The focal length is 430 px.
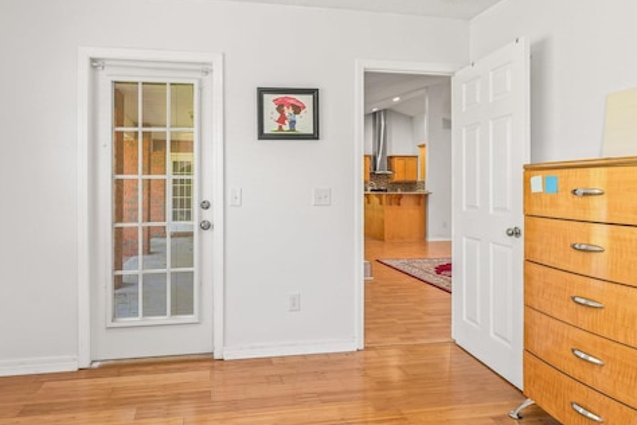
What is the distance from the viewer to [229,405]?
229 cm

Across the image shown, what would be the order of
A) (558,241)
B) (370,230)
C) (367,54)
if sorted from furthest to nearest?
(370,230) → (367,54) → (558,241)

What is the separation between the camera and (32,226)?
8.28 ft

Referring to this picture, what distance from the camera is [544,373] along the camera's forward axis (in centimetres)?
209

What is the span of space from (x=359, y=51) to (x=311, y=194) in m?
1.08

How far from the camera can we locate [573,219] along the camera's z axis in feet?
6.27

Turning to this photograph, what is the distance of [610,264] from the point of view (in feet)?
5.71

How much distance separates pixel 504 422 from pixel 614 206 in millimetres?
1210

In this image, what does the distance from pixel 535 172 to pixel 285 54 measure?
1.72 meters

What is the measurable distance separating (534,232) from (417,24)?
1.80 metres

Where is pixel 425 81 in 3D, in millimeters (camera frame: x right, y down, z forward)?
(1684, -2103, 6984)

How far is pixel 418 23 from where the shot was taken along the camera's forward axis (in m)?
3.16

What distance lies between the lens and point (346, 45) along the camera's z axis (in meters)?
3.02

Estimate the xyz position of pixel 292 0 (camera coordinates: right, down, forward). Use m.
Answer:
(-0.18, -1.43, 2.82)

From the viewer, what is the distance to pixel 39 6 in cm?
247

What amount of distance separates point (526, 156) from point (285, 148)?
1448 mm

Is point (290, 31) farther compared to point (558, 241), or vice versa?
point (290, 31)

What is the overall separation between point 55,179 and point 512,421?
2.91 metres

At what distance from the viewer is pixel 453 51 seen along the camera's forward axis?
324 centimetres

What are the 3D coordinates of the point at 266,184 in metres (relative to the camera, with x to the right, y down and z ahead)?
(-0.36, -0.19, 2.91)

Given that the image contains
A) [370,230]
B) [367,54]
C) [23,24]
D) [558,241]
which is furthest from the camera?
[370,230]

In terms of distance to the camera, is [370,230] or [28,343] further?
[370,230]

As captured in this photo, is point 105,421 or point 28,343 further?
point 28,343
